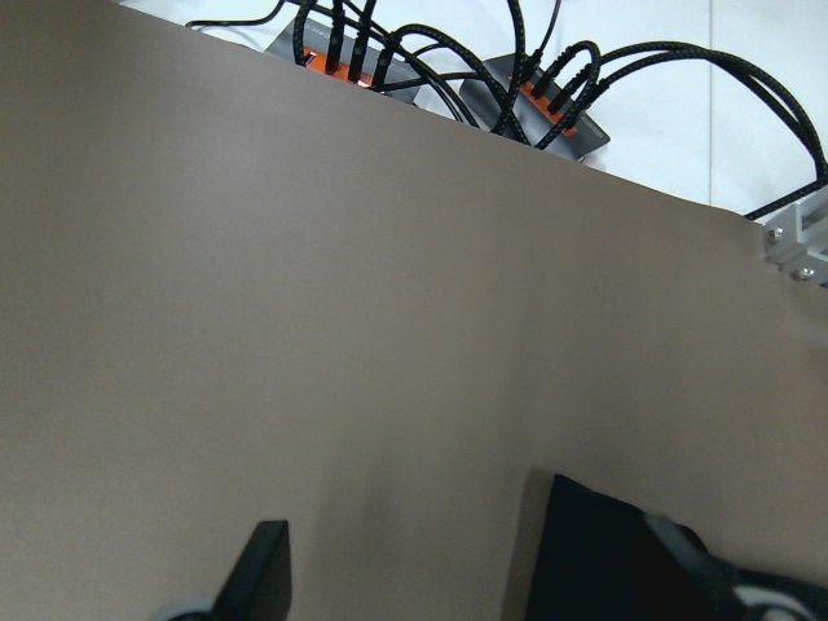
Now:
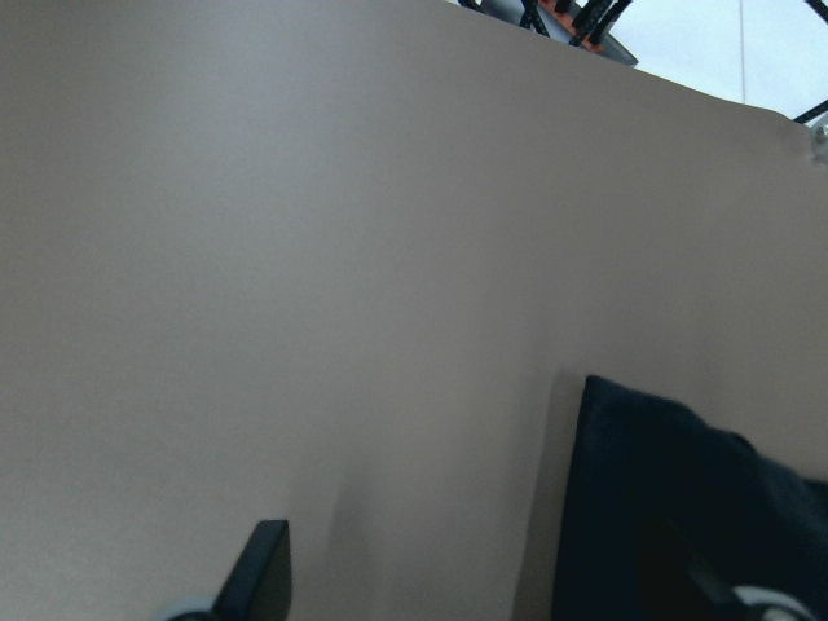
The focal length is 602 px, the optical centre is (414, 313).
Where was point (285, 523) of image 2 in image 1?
on the gripper
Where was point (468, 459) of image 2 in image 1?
[448, 561]
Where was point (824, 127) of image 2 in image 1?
[775, 229]
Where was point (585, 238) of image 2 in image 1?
[556, 340]
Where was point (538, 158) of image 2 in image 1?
[515, 263]
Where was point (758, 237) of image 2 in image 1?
[712, 332]
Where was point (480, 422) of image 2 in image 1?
[459, 524]
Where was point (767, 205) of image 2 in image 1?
[722, 300]
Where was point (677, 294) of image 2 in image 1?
[637, 391]
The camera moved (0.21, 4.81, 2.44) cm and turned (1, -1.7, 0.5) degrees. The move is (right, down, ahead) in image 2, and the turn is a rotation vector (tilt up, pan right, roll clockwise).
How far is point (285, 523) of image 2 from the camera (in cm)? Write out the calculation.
Match in image 1: it moves with the camera, so can't triangulate
Estimated depth: about 12.4 cm
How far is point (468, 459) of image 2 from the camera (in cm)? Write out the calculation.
Match in image 1: (448, 561)
Lens distortion: small
Corrected for the turn = (448, 561) rotated by (-1, 1.7, -0.5) degrees = (469, 574)
Parallax in y = 574 - 459 = 115 px
Pixels from centre = 574 - 313 = 261 px
Depth = (focal length * move down - pixels from centre * move ahead) / parallax = (602 * 4.81 - 261 * 2.44) / 115 = (2895.62 - 636.84) / 115 = 2258.78 / 115 = 19.6 cm
